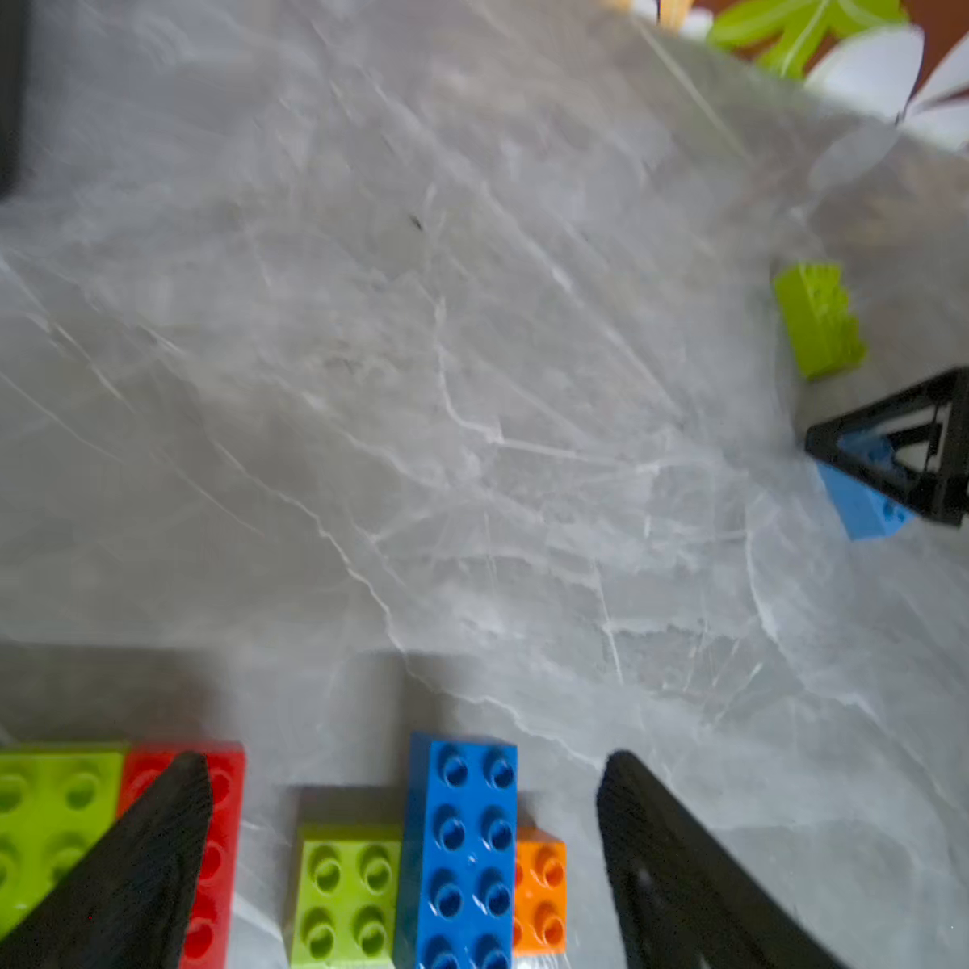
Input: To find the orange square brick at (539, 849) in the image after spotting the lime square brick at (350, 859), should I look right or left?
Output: Right
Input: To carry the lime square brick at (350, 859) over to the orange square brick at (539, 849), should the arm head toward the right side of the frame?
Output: Yes
